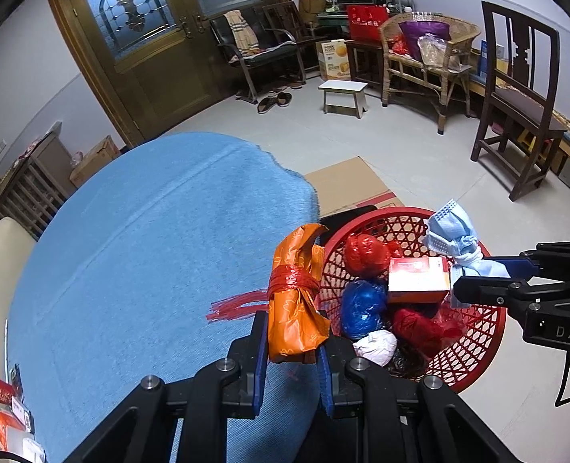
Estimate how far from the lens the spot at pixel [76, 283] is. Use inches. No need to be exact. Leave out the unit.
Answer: 12
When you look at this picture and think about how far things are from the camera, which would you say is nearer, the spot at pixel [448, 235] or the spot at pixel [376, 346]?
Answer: spot at pixel [448, 235]
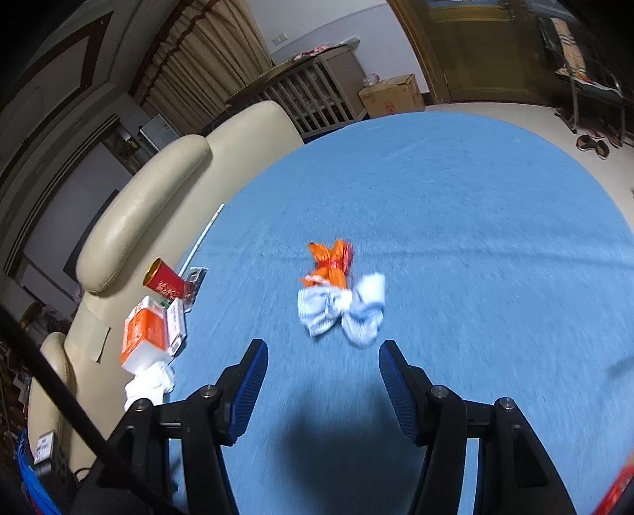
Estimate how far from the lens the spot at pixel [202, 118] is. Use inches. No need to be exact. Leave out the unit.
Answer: 106
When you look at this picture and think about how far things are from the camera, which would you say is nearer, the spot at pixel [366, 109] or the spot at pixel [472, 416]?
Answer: spot at pixel [472, 416]
